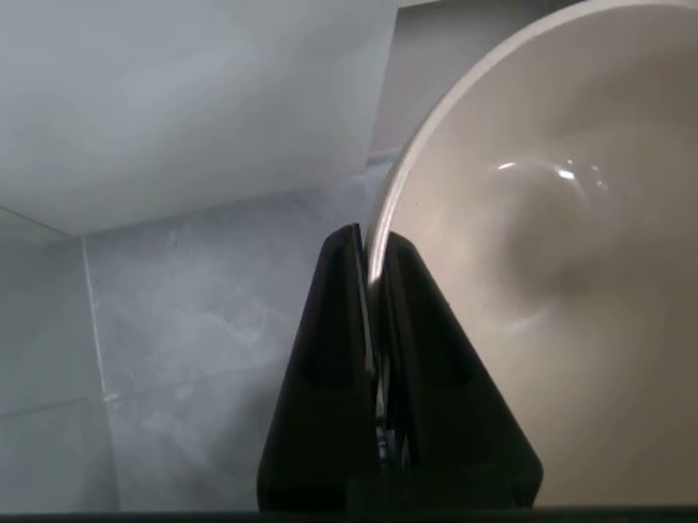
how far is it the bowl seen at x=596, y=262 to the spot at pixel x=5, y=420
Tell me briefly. It comes to 0.544 m.
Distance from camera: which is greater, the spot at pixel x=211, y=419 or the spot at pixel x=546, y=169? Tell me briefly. The spot at pixel x=211, y=419 is further.
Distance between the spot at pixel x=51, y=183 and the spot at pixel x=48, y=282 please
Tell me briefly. They're about 0.189 m apart.
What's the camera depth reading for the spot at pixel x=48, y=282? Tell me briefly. It's 0.591 m away.
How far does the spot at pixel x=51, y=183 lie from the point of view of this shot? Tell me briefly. I'd say 0.460 m.
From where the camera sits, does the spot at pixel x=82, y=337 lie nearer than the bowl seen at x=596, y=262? No.
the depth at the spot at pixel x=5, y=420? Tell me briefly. 0.460 m or so.
